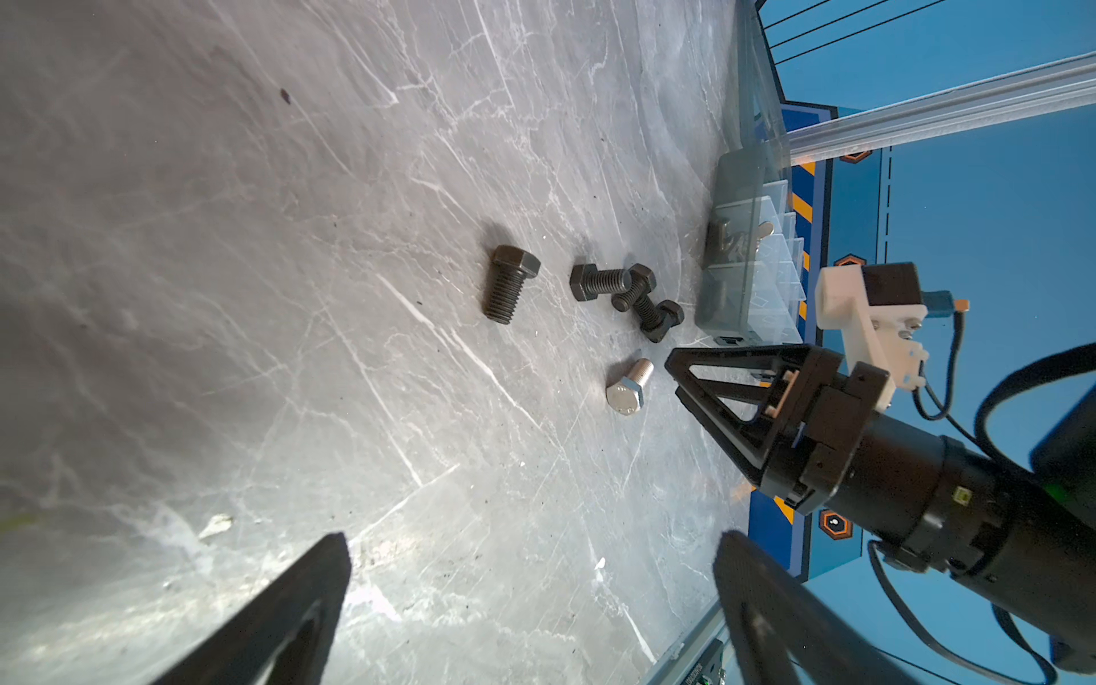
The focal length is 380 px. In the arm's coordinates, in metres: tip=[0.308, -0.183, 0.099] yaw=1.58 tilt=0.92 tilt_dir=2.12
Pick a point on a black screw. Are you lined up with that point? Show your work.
Black screw: pixel (515, 265)
Going straight down, the gripper lands at: (365, 468)
Gap right in the image ≈ 0.063 m
Gap up in the image ≈ 0.077 m
Image right, in the arm's axes = (cos(yaw), sin(yaw)) = (cos(1.58), sin(1.58)) = (-0.009, 1.000)
Image up, in the arm's axes = (-sin(yaw), cos(yaw)) = (-1.000, -0.009)
Move = gap right · image right + gap up · image up = 0.063 · (-0.009, 1.000) + 0.077 · (-1.000, -0.009) = (-0.078, 0.062) m
New position = tip + move = (0.308, -0.183) + (-0.078, 0.062) = (0.230, -0.121) m
Length of the move = √((-0.078)² + 0.062²) = 0.100 m
Lined up (within 0.02 m)? 0.100 ≥ 0.02, so no
